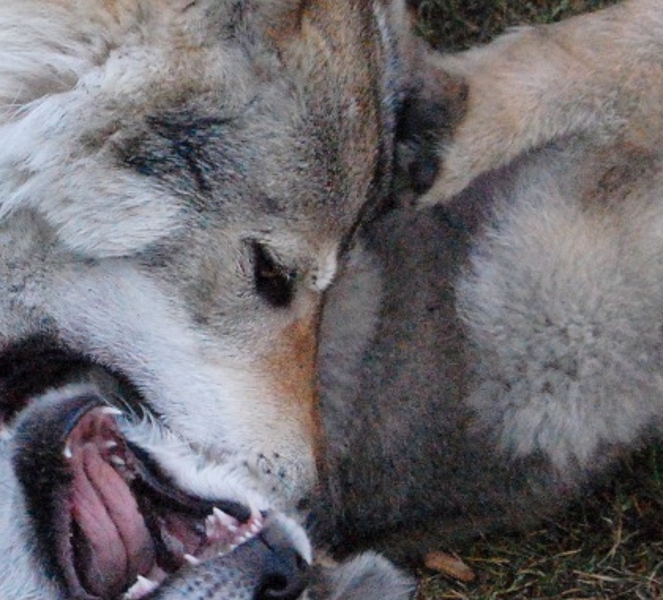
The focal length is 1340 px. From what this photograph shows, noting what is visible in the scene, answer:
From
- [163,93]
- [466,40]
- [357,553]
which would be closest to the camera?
[163,93]

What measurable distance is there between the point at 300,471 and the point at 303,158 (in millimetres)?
621

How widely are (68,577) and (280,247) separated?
84cm

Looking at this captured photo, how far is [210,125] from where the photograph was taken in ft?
7.75

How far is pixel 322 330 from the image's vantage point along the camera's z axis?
3179 mm

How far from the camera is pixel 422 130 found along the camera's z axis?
3.08 metres

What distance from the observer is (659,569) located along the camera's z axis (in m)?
3.53

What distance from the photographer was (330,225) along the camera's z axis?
257 cm

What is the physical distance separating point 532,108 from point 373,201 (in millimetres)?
729

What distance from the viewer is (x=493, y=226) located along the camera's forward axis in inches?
138

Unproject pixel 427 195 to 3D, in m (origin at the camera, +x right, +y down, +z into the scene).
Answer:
(0.22, -0.25, 3.17)

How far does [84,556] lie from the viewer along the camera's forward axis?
9.12 feet

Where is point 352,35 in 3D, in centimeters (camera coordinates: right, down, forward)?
(4, -50, 253)

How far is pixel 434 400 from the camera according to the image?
3329 mm

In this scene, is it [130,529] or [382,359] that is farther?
[382,359]

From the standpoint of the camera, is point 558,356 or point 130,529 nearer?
point 130,529

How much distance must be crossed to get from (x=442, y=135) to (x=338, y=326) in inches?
20.2

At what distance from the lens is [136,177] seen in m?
2.37

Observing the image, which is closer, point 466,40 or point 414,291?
point 414,291

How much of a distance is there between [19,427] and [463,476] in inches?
45.0

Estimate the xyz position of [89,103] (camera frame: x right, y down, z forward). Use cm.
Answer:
(-42, -34, 230)

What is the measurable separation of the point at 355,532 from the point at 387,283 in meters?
0.62

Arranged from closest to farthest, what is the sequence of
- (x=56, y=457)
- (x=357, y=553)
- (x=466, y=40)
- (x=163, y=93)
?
(x=163, y=93) → (x=56, y=457) → (x=357, y=553) → (x=466, y=40)
